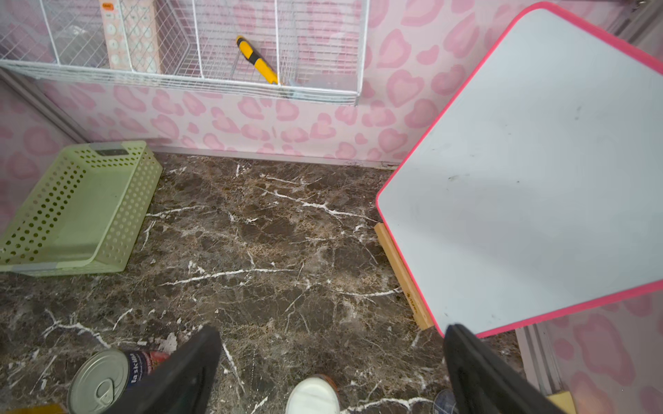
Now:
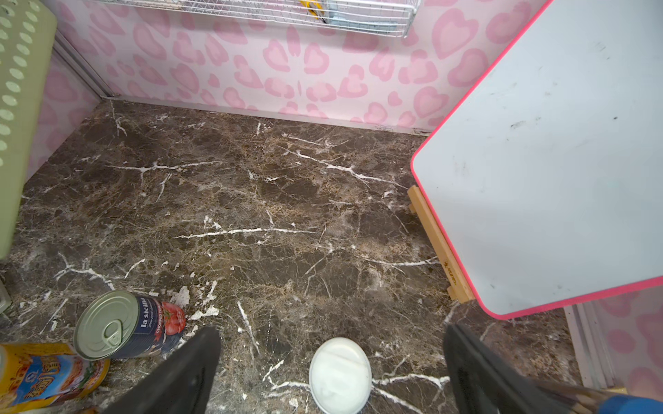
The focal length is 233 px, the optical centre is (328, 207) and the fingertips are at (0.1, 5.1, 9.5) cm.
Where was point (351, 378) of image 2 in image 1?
[322, 412]
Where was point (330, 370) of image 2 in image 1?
[303, 408]
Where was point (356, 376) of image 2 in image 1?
[327, 411]
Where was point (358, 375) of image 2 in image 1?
[328, 410]
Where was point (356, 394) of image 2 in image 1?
out of view
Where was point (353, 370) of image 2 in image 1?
[324, 407]
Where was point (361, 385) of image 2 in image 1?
out of view
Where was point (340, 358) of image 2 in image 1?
[312, 397]
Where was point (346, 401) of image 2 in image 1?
out of view
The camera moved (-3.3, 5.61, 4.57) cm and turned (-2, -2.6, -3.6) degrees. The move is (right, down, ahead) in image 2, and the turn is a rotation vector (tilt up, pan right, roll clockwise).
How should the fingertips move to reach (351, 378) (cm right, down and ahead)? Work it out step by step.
Match in image 1: (322, 412)
Lens distortion: small
With the camera's turn undone = (322, 412) rotated by (2, 2.6, 3.6) degrees = (320, 397)
Shift in x = 320 − 351 = -31 px
Pixels from centre = 320 − 328 = -8 px
Depth = (focal length × move right − pixels from centre × move ahead) / shift = (233 × (-3.3) − (-8) × 4.57) / (-31) = (-768.9 − (-36.56)) / (-31) = -732.34 / (-31) = 23.6 cm
Right of the camera ≈ 2.3 cm
Down from the camera ≈ 16.2 cm
Offset = (right, down, depth) − fingertips = (2.3, 16.2, 23.6) − (0.1, 5.1, 9.5) = (2.2, 11.1, 14.1) cm
Between the fingers? no
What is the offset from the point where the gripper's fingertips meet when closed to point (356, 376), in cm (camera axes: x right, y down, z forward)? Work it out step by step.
Match in image 1: (327, 411)
Lens distortion: small
With the camera's turn undone = (327, 411) rotated by (2, 2.6, 3.6) degrees = (325, 397)
Shift in x = 325 − 356 = -31 px
Pixels from centre = 325 − 328 = -3 px
Depth = (focal length × move right − pixels from centre × move ahead) / shift = (233 × (-3.3) − (-3) × 4.57) / (-31) = (-768.9 − (-13.71)) / (-31) = -755.19 / (-31) = 24.4 cm
Right of the camera ≈ 2.9 cm
Down from the camera ≈ 16.6 cm
Offset = (right, down, depth) − fingertips = (2.9, 16.6, 24.4) − (0.1, 5.1, 9.5) = (2.8, 11.5, 14.9) cm
Between the fingers? no
